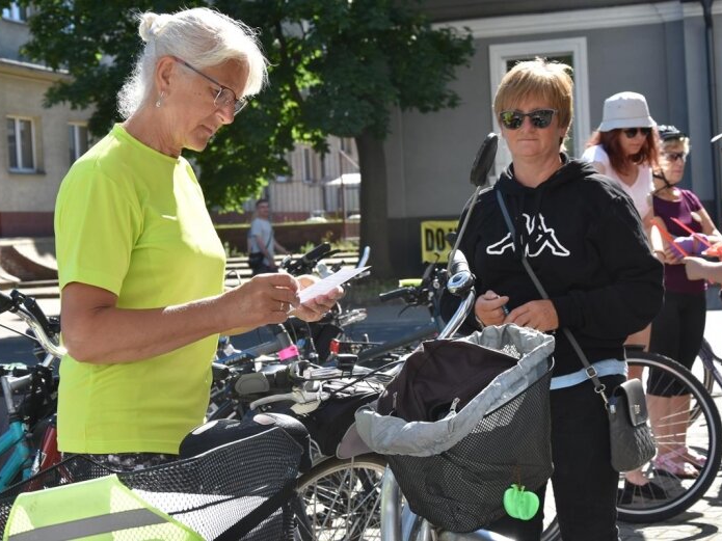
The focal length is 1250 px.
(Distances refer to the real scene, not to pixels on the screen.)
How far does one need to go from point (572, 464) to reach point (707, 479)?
2718 millimetres

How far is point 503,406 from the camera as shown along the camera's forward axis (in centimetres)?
243

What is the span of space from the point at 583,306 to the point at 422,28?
18.3 m

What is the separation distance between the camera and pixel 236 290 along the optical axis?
2.66 metres

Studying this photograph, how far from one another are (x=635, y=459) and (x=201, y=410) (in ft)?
3.91

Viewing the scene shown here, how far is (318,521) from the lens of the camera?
3.90 metres

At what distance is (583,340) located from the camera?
3.49 m

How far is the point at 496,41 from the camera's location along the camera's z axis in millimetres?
22475

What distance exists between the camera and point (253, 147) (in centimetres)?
2084

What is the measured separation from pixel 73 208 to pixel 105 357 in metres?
0.32

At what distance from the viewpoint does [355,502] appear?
3945mm

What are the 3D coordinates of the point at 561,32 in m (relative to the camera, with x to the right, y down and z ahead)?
(3.55, -4.21, 22.17)

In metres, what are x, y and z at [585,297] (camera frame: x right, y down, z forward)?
(0.61, 0.07, 3.38)

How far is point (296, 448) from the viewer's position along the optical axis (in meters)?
2.39

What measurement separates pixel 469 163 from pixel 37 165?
50.8ft

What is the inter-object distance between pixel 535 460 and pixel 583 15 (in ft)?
66.7

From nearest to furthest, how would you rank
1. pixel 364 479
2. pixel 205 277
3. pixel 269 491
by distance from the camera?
1. pixel 269 491
2. pixel 205 277
3. pixel 364 479

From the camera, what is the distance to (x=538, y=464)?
2524mm

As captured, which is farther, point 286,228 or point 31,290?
point 286,228

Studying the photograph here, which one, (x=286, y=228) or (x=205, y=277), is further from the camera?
(x=286, y=228)

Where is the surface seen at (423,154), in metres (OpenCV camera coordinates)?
(1.15, -2.14, 23.08)

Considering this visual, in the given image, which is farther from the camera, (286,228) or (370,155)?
(286,228)

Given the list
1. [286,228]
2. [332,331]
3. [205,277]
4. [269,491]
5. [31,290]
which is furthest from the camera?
[286,228]
